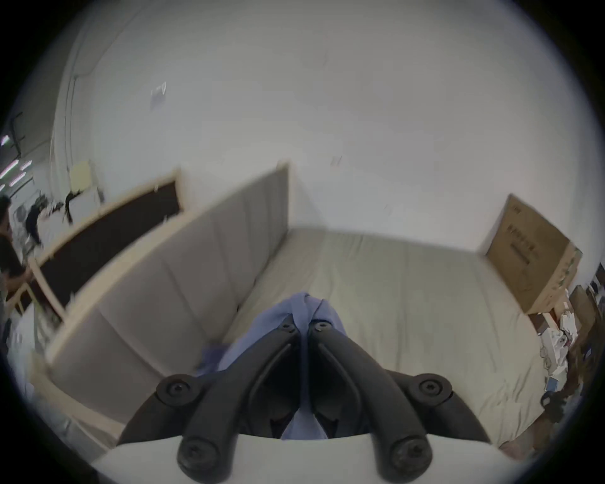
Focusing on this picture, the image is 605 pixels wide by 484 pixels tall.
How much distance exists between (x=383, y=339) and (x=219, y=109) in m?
1.417

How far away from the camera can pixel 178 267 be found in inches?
12.42

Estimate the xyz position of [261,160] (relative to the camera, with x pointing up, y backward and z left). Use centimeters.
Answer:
(48.5, -96.8, 24.4)

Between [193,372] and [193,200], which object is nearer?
[193,372]

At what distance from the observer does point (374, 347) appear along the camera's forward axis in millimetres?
462

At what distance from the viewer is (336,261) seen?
2.694ft

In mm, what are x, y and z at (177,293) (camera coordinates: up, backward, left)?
(-109, -314, 269)

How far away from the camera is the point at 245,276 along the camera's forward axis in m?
0.610

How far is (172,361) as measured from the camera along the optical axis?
0.277 m

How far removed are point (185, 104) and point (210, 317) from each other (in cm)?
136.3

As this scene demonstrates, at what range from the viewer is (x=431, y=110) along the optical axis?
1.950 feet

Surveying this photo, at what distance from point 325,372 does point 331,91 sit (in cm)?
104.0

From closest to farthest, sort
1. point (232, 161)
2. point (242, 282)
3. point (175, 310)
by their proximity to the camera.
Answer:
point (175, 310) → point (242, 282) → point (232, 161)

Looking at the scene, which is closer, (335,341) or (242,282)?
(335,341)

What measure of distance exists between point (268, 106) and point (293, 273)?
892mm

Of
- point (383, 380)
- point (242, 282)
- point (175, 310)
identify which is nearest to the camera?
point (383, 380)

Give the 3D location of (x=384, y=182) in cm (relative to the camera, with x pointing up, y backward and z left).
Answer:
(32.9, -88.0, -44.4)

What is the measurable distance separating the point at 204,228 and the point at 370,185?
846 mm

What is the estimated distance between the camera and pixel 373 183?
0.898 metres

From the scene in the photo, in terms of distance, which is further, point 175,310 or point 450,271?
point 450,271

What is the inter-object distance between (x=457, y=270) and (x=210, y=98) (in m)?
1.801

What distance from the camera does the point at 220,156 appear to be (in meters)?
0.999

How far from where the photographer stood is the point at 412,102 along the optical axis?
0.608m
